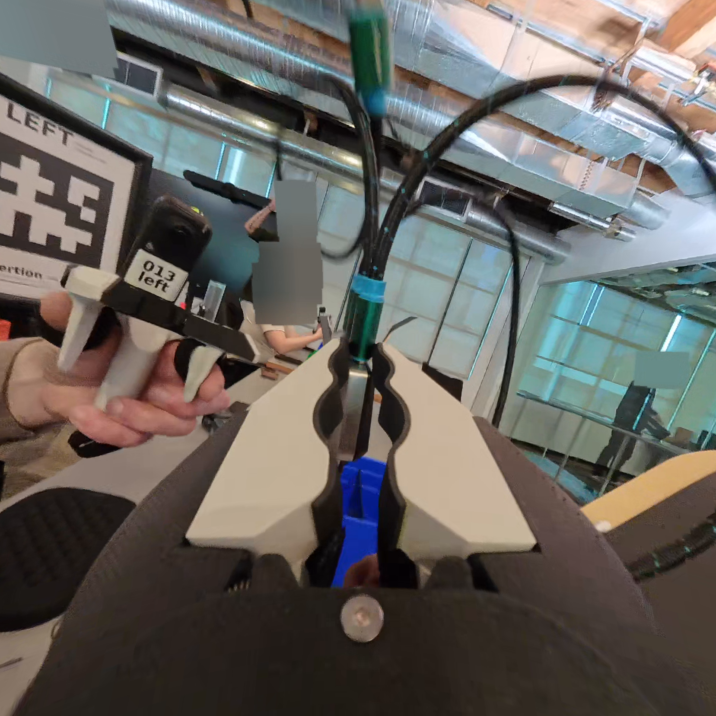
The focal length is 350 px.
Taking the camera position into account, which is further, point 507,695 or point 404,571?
point 404,571

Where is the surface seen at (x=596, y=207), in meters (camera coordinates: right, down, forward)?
(2.235, -1.378, 3.348)

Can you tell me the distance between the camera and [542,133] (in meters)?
3.200

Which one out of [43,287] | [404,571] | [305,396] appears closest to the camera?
[305,396]

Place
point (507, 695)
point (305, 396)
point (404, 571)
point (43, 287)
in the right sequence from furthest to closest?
point (43, 287) → point (404, 571) → point (305, 396) → point (507, 695)

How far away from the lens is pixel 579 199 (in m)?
3.286

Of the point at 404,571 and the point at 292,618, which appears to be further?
the point at 404,571

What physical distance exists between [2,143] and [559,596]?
2.494 ft

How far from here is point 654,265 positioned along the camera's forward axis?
328.2cm

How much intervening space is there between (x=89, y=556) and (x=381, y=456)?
0.791m

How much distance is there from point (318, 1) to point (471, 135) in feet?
4.697

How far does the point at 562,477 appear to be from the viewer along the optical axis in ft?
13.143

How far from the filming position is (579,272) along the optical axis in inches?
168.53

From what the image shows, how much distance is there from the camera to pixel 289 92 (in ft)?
10.474

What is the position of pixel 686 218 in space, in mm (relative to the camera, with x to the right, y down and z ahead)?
(2848, -1175, 3077)

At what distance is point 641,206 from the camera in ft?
10.679

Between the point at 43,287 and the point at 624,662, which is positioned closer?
the point at 624,662

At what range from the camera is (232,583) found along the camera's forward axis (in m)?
0.056

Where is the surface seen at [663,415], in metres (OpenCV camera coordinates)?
(4.119, 0.811, 4.601)

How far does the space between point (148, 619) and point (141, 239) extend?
0.301 metres

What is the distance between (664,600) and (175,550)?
0.317 meters

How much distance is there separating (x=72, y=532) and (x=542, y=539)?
477 millimetres

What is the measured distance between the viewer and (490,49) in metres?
2.299
